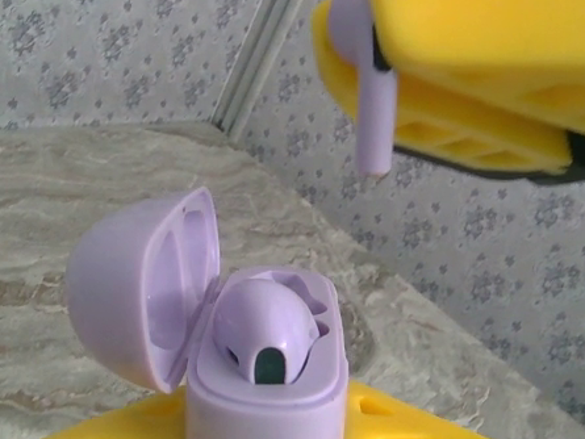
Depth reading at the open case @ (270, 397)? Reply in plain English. From the look of it, the open case @ (270, 397) is 5.6 cm from the camera.
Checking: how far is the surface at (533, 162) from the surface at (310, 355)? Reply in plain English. The estimated distance from the surface at (310, 355) to the surface at (533, 162) is 7.5 cm.
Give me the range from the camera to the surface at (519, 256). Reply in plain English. The camera sees the surface at (519, 256) at a depth of 67.3 cm.
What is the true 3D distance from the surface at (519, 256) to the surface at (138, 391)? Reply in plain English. Going straight from the surface at (519, 256) to the surface at (138, 391) covers 51.4 cm.
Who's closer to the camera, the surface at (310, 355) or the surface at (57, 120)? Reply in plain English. Of the surface at (310, 355) and the surface at (57, 120), the shallower in depth is the surface at (310, 355).
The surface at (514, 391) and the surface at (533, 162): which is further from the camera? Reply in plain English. In terms of distance to the camera, between the surface at (514, 391) and the surface at (533, 162) the larger belongs to the surface at (514, 391).
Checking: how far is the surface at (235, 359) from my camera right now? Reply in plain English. The surface at (235, 359) lies at roughly 6.2 cm from the camera.
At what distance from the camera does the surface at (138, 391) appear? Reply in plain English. The surface at (138, 391) lies at roughly 35.4 cm from the camera.
